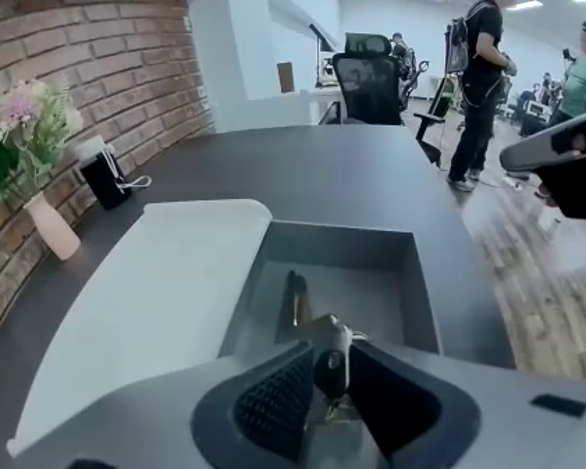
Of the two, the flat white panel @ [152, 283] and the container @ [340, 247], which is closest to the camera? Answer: the flat white panel
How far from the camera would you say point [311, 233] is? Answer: ~183 mm
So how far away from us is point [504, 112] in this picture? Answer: ~3040 mm
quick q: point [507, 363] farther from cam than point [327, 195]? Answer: no
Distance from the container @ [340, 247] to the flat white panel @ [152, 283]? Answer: ~154 mm
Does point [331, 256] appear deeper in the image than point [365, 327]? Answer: yes
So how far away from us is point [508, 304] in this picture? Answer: ~706 mm
